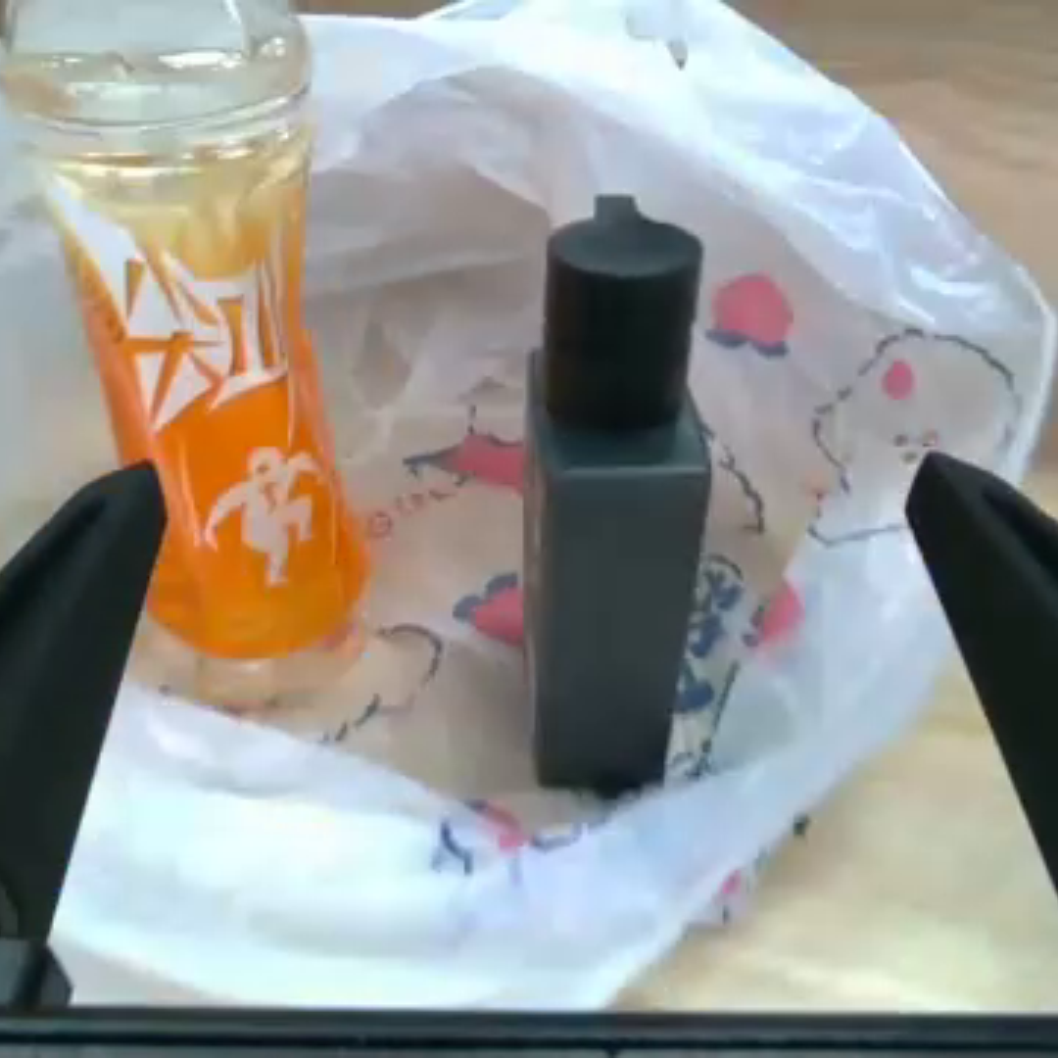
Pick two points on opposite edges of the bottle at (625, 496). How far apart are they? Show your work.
Actual span ≈ 3.9 cm
Opposite edges: (527, 493), (710, 499)
Apparent span = √((710 − 527)² + (499 − 493)²) = 183 px
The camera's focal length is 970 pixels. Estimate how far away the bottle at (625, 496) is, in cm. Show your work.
Depth = focal length × actual span / apparent span = 970 × 3.9 / 183 = 20.7 cm
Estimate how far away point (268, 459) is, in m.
0.247
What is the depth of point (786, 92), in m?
0.273
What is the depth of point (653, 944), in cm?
20.7
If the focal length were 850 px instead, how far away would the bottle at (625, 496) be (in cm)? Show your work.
Depth = focal length × actual span / apparent span = 850 × 3.9 / 183 = 18.1 cm
